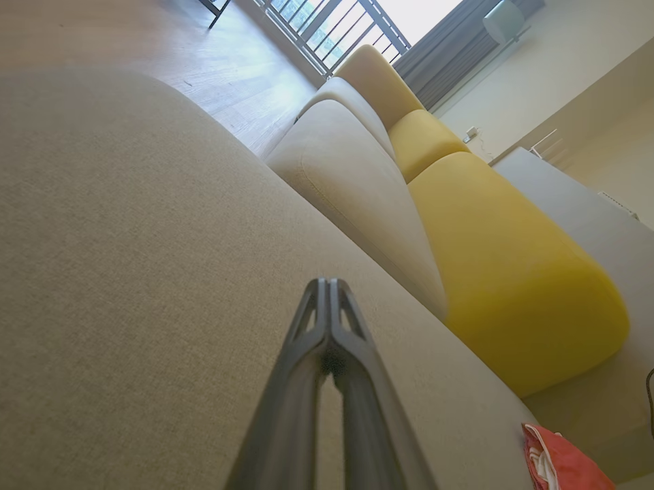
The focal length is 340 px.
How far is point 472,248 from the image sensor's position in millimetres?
996

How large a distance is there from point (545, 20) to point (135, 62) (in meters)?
3.146

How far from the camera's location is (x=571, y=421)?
0.780 meters

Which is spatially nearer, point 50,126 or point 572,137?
point 50,126

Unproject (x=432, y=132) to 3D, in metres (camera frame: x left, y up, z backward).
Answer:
(-0.597, 0.638, -1.854)

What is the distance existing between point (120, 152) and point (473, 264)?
2.983 feet

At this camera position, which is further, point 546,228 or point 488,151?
point 488,151

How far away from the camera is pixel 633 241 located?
952 millimetres

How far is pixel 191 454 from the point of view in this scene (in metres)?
0.177

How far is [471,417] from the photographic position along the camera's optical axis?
0.420 m

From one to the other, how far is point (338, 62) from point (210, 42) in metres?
1.818

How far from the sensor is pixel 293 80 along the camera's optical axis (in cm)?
256.2

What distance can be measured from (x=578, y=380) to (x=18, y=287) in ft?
3.524

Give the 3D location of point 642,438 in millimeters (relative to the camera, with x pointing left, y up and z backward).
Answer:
(-674, -416, -684)

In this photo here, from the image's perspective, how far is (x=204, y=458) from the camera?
180 mm

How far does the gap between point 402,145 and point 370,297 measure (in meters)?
1.795

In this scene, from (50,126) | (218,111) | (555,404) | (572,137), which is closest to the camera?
(50,126)

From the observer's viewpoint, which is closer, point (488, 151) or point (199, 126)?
point (199, 126)

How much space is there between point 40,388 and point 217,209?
0.188 metres

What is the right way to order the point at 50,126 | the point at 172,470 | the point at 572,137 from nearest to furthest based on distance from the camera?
the point at 172,470
the point at 50,126
the point at 572,137

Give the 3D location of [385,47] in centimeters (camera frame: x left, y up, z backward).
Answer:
(-57.2, 192.4, -314.1)

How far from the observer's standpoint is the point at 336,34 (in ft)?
10.192

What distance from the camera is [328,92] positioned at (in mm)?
1634
